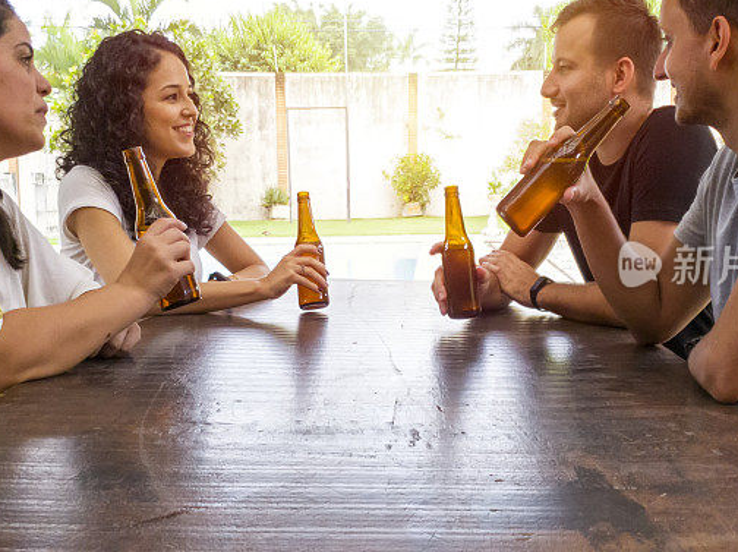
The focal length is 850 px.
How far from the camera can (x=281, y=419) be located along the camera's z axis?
1.07 metres

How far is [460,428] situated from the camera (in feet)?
3.36

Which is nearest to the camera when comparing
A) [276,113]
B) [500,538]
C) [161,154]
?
[500,538]

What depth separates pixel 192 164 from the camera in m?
2.72

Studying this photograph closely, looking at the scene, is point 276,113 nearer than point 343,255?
No

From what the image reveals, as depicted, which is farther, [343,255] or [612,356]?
[343,255]

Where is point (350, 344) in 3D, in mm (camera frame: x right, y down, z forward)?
(-34, 127, 1584)

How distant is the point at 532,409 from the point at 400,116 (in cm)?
1556

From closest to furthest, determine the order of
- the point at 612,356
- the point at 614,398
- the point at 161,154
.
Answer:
the point at 614,398, the point at 612,356, the point at 161,154

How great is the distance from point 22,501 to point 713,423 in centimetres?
78

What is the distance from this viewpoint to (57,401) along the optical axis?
1.18 metres

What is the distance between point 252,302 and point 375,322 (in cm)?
44

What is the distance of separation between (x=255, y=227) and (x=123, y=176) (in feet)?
42.0

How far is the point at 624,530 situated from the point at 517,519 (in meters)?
0.09

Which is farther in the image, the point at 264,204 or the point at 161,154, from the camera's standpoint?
the point at 264,204

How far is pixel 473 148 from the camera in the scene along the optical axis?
1636 centimetres

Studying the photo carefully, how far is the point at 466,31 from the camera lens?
3779cm

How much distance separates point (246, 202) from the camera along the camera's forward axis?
16404 mm

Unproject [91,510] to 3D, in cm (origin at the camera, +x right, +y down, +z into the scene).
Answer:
(-25, 21, 76)

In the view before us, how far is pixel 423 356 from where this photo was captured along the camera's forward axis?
1.47m

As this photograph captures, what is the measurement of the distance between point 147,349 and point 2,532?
91cm

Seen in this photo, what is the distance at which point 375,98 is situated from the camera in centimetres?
1633

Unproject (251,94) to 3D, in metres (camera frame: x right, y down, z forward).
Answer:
(-2.23, -3.43, 16.07)
